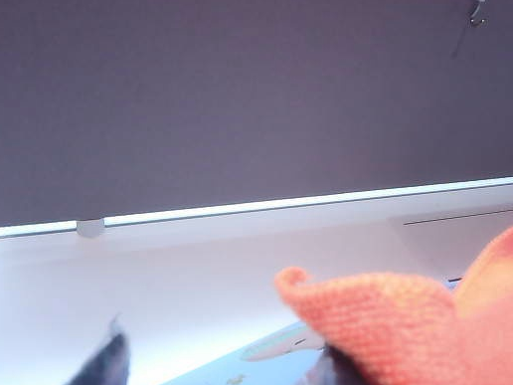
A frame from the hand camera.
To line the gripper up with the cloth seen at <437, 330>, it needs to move 0.04 m to the right.
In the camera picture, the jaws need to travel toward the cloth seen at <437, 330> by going up.
